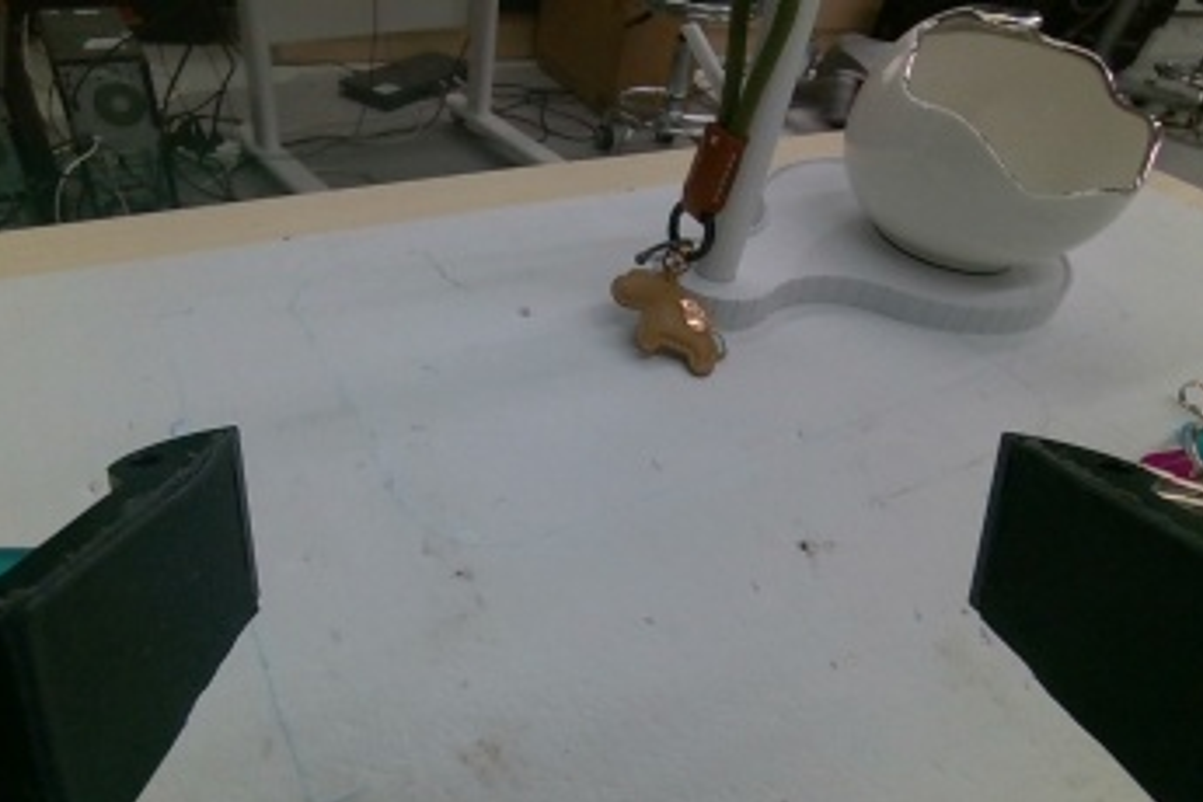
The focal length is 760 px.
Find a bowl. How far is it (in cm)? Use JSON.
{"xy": [953, 162], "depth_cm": 33.4}
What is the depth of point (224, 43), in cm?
226.2
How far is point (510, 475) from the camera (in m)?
0.262
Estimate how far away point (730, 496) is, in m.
0.266
